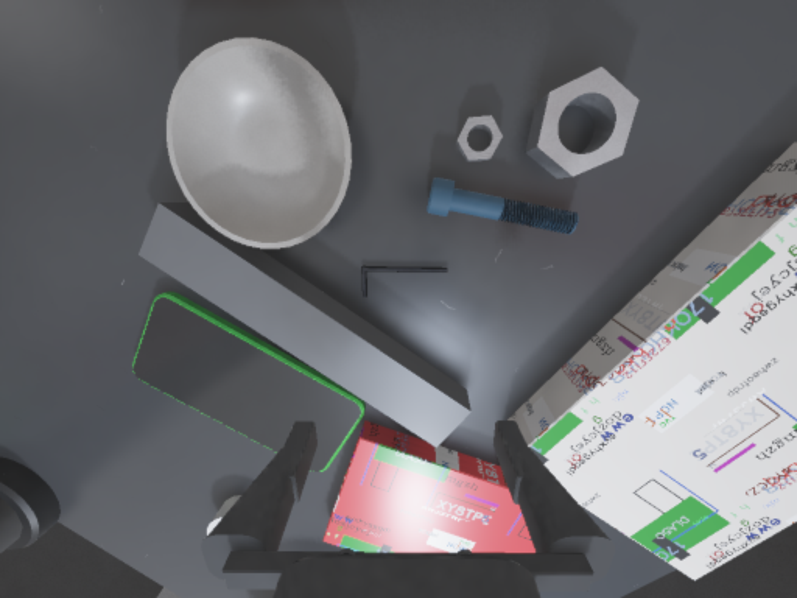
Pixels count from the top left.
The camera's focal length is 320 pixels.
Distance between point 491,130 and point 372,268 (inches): 3.8
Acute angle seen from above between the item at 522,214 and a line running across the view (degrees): 11
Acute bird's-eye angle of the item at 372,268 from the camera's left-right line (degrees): 0
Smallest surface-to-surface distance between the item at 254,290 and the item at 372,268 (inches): 0.5
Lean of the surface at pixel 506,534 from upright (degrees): 90
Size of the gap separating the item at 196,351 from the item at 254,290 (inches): 0.6
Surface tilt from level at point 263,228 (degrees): 55
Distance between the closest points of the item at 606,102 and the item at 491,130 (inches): 0.6
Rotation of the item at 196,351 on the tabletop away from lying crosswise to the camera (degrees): 31
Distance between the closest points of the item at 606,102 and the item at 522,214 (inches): 0.6
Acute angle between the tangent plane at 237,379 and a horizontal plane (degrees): 0
